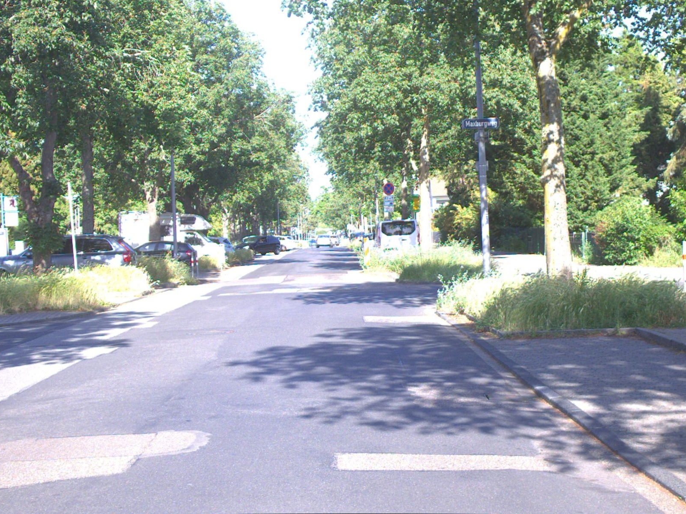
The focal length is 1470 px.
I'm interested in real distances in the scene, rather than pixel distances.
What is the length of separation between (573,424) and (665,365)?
409 centimetres

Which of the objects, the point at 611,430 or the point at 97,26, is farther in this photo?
the point at 97,26

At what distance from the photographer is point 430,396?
1369 cm

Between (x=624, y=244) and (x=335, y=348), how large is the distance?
28076 millimetres

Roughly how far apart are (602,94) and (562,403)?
46585 millimetres

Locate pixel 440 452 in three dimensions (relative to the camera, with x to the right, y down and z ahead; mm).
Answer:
(694, 1381, 10423)

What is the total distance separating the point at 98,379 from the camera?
15.8 meters

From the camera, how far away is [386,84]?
4962 cm

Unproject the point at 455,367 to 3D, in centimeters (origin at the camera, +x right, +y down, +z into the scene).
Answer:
(126, 124, 1657)

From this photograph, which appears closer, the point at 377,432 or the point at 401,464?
the point at 401,464

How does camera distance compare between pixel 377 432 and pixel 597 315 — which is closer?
pixel 377 432

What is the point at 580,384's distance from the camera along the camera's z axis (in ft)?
47.6

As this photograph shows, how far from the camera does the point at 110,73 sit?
4130cm

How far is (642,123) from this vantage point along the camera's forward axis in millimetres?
64052

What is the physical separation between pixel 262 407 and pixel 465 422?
1.90 metres

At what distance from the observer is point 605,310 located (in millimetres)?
20013

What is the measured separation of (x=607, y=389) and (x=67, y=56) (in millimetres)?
23260

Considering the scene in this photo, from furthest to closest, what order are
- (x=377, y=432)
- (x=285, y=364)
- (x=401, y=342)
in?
(x=401, y=342)
(x=285, y=364)
(x=377, y=432)

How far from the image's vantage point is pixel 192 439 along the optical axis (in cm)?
1098

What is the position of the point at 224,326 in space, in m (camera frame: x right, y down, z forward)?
(-1.95, 1.14, 24.32)

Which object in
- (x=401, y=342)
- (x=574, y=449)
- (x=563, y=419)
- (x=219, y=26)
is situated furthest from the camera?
(x=219, y=26)

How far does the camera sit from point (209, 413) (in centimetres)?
1261

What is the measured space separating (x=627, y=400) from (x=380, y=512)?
18.0 ft
